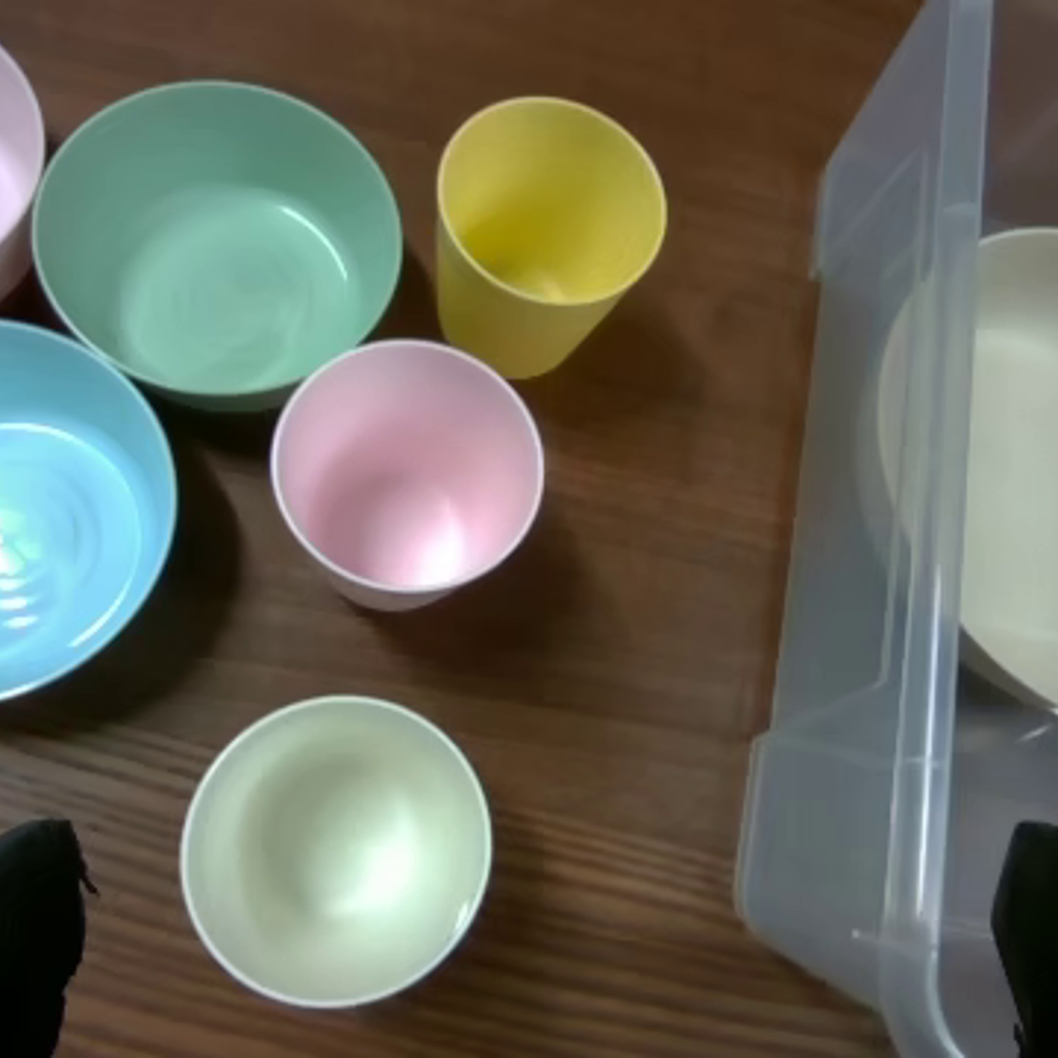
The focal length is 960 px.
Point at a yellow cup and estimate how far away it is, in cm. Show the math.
Position in the image: (553, 204)
Opposite edges: (552, 98), (552, 368)
Size in the image = 368 - 98 = 270 px
Actual size ~ 9.2 cm
Depth = focal length * actual size / size in the image = 960 * 9.2 / 270 = 32.7 cm
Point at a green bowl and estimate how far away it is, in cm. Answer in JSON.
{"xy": [213, 210], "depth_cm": 36.6}
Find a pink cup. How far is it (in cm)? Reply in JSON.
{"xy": [409, 445], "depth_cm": 33.3}
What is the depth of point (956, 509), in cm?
25.3
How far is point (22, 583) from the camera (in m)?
0.315
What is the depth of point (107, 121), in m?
0.322
